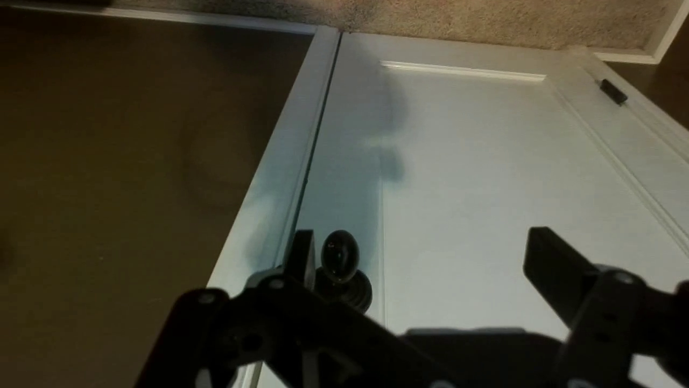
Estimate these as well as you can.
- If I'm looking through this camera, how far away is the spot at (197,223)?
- 0.458 m.
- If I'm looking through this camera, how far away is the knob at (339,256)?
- 0.341 m.
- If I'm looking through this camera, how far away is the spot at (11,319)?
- 0.348 m.
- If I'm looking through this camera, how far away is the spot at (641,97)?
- 0.804 m.
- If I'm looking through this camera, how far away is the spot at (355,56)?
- 0.902 m.
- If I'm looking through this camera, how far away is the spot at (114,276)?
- 0.394 m.
